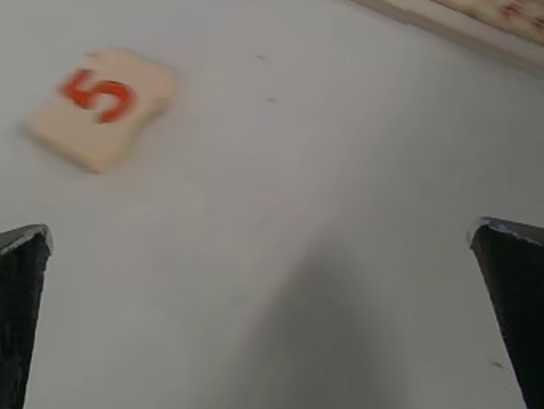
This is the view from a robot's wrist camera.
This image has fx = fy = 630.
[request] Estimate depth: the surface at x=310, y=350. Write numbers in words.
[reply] five inches
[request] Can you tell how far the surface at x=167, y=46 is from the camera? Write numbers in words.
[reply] seven inches
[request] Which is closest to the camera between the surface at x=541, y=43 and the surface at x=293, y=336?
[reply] the surface at x=293, y=336
